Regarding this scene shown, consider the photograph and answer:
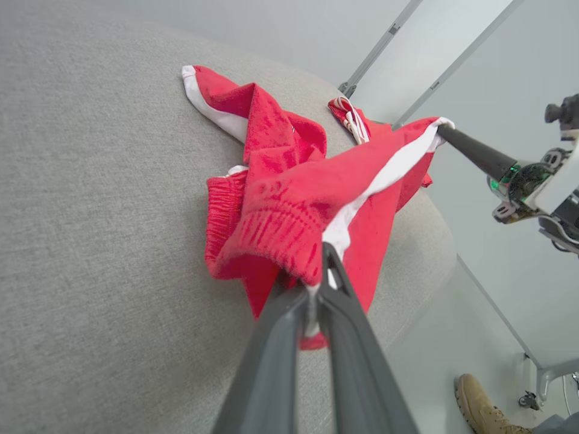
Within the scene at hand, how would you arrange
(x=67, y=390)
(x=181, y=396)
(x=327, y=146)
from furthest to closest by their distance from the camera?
(x=327, y=146)
(x=181, y=396)
(x=67, y=390)

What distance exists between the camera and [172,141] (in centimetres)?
25.4

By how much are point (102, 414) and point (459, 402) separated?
97.7cm

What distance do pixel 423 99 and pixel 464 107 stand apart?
172mm

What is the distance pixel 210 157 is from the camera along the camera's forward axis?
0.27 metres

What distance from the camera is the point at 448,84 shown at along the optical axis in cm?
115.2

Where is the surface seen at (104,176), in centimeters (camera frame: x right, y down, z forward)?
(-12.0, -2.6, 20.2)

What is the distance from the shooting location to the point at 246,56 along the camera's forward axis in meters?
0.47

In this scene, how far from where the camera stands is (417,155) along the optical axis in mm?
239

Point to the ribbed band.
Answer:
(269, 229)

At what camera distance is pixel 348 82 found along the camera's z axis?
4.159 ft

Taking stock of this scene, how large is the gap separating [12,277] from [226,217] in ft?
0.36

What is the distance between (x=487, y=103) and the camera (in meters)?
1.05

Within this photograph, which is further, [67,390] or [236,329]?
[236,329]

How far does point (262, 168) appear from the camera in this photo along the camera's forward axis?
0.23m

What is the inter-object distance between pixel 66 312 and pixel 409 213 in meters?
0.46

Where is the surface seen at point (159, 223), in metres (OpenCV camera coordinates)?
(-0.086, 0.004, 0.205)

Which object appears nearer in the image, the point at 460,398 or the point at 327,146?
the point at 327,146
